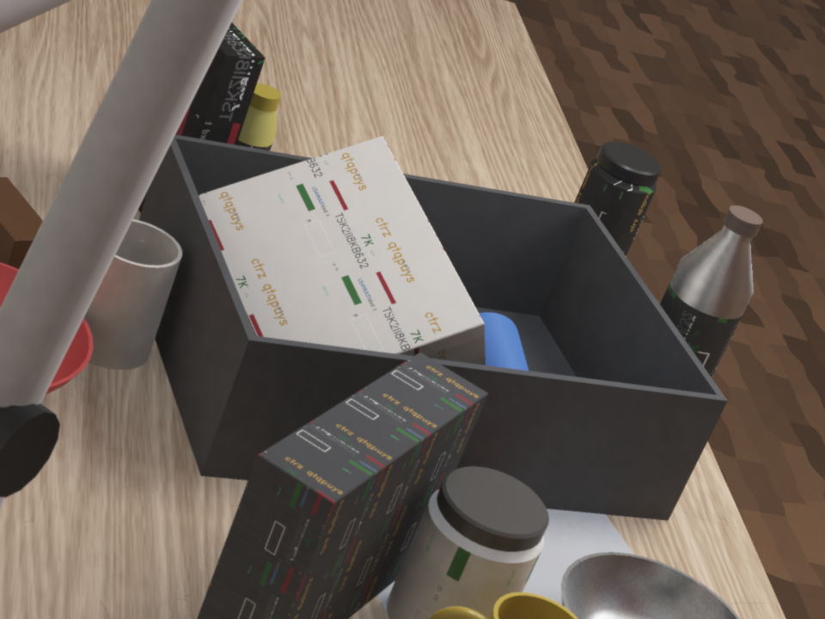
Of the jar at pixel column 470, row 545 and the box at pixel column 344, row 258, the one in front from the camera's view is the jar.
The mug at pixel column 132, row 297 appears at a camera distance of 150 centimeters.
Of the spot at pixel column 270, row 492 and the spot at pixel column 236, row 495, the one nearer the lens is the spot at pixel column 270, row 492.
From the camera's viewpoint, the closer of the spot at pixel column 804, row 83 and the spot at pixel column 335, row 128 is the spot at pixel column 335, row 128.
